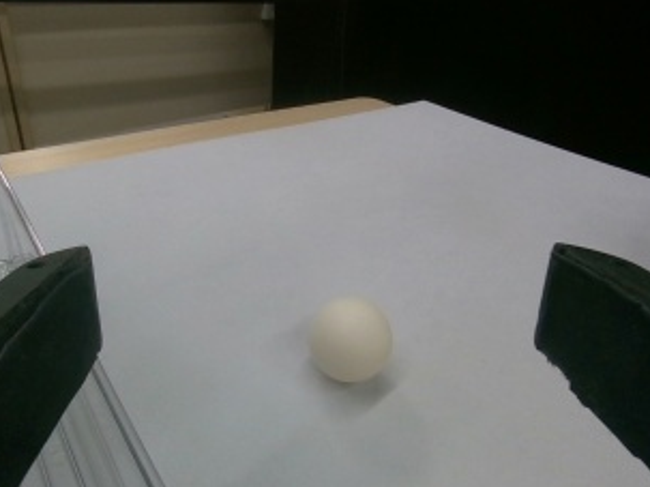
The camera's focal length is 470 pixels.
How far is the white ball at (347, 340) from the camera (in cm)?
21.2
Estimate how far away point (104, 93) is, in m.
1.525
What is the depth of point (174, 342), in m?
0.240
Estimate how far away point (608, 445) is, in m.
0.210
